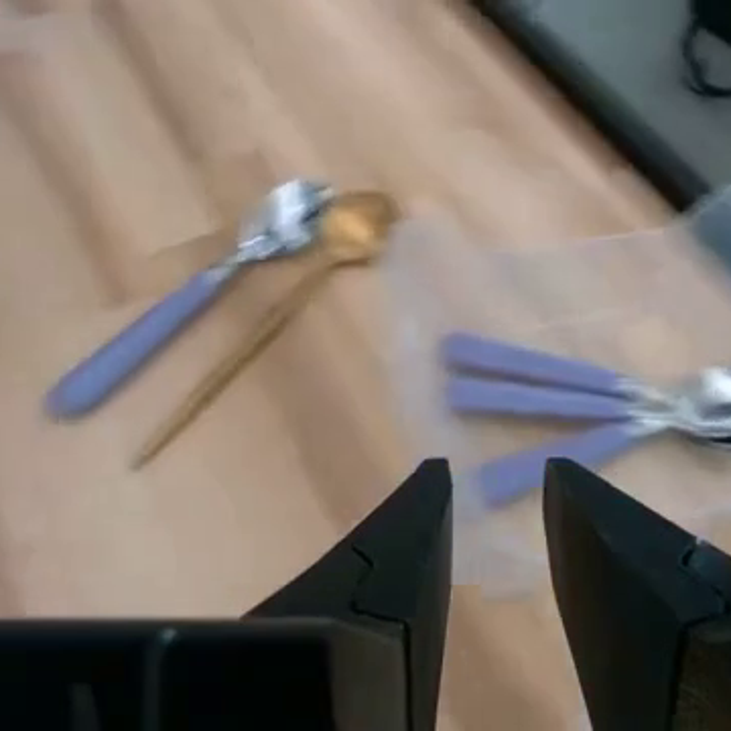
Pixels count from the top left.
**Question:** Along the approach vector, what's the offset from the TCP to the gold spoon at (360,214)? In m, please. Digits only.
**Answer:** 0.243

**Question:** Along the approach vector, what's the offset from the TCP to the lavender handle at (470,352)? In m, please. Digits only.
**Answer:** 0.197

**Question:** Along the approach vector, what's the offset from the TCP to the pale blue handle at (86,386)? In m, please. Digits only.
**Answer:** 0.151

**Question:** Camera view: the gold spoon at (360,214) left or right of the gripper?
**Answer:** left

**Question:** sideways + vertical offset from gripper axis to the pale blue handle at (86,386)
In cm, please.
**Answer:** left by 15.7 / down by 4.5

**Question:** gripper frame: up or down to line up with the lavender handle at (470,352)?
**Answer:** down

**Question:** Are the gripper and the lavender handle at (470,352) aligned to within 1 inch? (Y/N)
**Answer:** N

